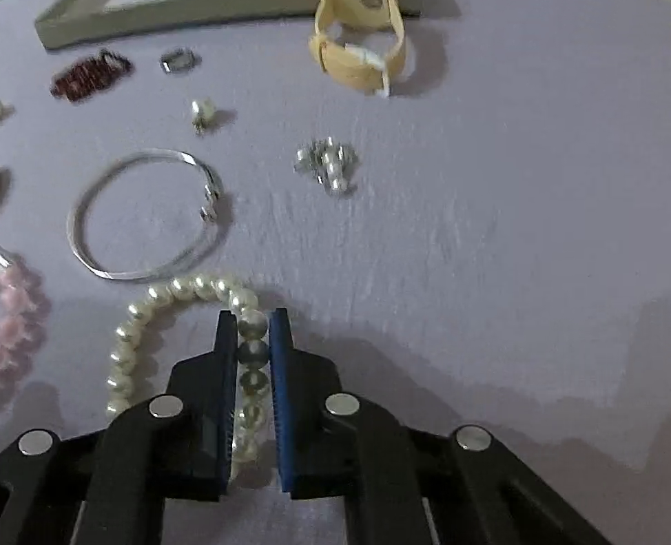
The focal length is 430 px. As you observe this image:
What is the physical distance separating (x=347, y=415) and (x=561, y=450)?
9.4 centimetres

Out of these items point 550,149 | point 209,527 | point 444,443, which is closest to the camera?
point 444,443

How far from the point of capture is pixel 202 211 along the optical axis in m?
0.165

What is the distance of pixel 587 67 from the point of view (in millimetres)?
227

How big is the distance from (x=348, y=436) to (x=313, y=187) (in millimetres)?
119

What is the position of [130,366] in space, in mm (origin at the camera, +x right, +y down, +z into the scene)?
(-70, 35, 133)

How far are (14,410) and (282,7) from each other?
27.5 centimetres

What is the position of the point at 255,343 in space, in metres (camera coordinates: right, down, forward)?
(-0.022, 0.021, 0.120)

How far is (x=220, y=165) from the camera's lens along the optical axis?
0.182 m

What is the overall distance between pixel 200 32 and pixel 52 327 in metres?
0.216

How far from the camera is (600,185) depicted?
176mm

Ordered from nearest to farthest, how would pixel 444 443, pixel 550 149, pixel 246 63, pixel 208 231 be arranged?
pixel 444 443 → pixel 208 231 → pixel 550 149 → pixel 246 63

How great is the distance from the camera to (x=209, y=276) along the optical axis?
14.9 cm

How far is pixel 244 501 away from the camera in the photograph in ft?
0.379

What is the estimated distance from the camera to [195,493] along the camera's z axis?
66mm

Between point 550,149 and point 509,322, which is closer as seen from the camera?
point 509,322

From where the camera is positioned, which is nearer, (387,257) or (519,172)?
(387,257)

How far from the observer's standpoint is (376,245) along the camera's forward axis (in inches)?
6.34

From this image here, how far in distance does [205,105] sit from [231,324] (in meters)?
0.133

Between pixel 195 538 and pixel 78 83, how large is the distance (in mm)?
265

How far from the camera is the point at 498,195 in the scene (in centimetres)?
17.3

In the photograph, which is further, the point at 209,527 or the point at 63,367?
the point at 63,367

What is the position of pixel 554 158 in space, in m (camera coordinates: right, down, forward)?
(0.110, -0.051, 0.184)
